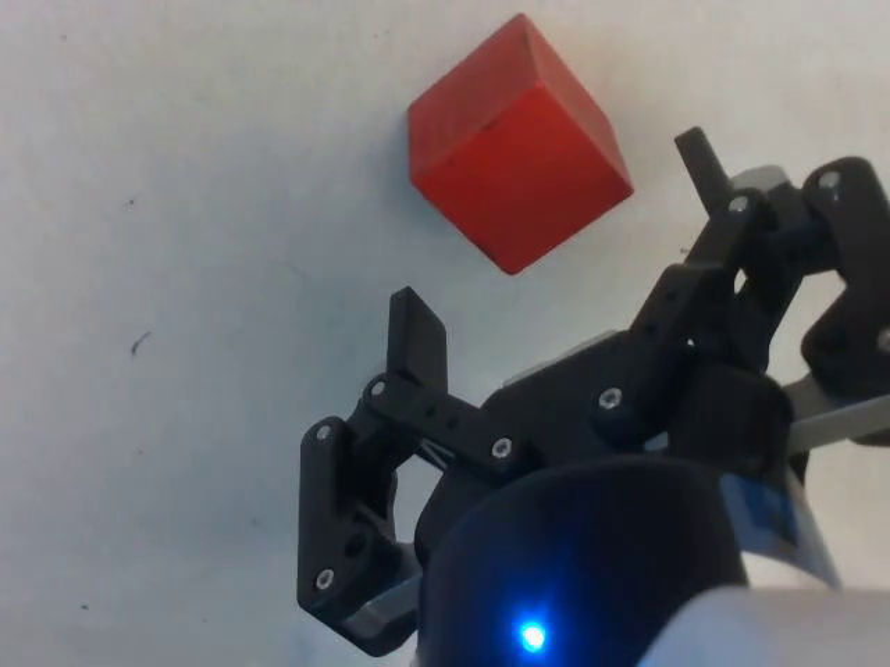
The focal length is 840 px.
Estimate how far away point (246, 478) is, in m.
0.415
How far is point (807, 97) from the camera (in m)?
0.290
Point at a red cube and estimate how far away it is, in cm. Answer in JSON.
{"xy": [518, 159], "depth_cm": 24.4}
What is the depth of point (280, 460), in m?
0.406
